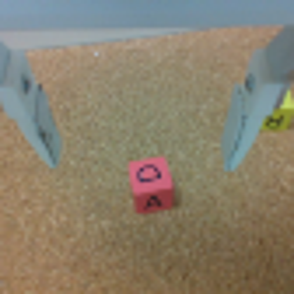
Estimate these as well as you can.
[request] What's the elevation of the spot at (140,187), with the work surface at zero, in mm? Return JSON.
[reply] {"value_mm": 33}
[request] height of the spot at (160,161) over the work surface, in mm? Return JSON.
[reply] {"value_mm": 34}
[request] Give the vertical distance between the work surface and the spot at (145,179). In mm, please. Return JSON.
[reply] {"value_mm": 32}
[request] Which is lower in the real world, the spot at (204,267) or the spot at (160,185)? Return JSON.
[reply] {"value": "spot at (204,267)"}
